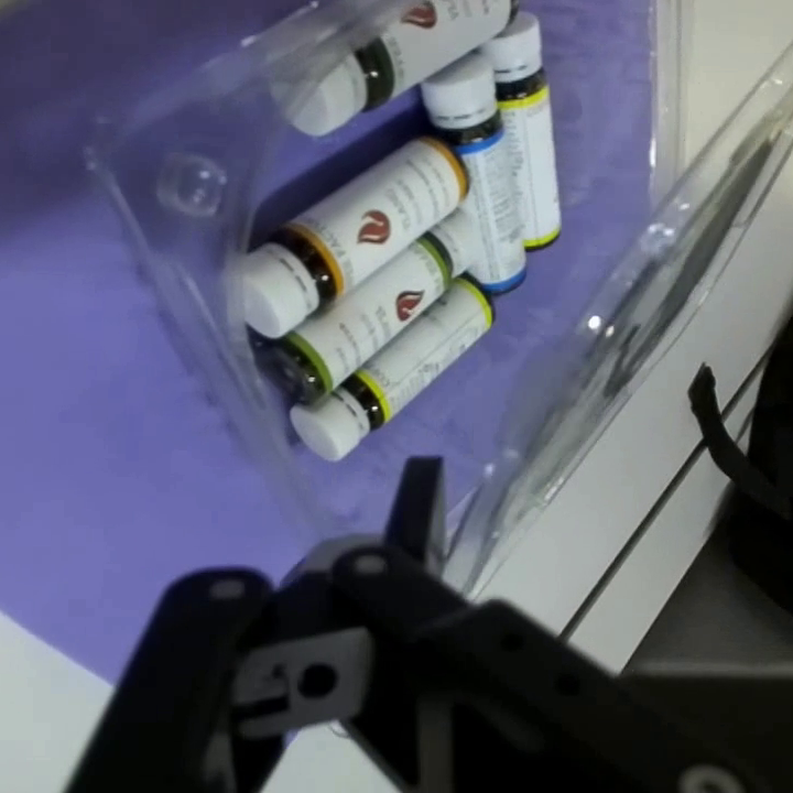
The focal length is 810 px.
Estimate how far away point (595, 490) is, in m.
0.514
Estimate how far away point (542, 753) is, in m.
0.079
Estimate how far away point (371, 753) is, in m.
0.112
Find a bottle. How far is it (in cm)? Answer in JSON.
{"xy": [335, 422], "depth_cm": 24.5}
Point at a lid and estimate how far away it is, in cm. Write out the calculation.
Pixel: (511, 51)
Opposite edges: (491, 62), (540, 36)
Size in the image = sqrt((540 - 491)^2 + (62 - 36)^2) = 55 px
Real size ≈ 1.7 cm
Distance from the camera = focal length * real size / size in the image = 810 * 1.7 / 55 = 25.0 cm
